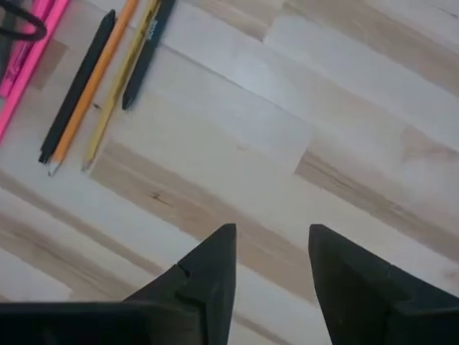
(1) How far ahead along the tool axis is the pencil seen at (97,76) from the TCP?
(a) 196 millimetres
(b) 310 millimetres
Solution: a
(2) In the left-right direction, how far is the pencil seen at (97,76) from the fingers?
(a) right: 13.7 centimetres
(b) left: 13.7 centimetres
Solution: b
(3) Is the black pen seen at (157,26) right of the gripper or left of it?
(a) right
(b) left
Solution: b
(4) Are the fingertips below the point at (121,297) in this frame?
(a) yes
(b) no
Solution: b
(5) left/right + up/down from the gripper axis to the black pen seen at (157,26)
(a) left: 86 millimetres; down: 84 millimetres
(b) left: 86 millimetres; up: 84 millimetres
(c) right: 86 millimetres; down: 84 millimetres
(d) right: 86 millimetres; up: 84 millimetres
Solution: b
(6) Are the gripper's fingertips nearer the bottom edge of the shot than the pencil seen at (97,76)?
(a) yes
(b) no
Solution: a
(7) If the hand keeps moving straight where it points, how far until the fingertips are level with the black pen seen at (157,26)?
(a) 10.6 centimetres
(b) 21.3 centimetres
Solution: b
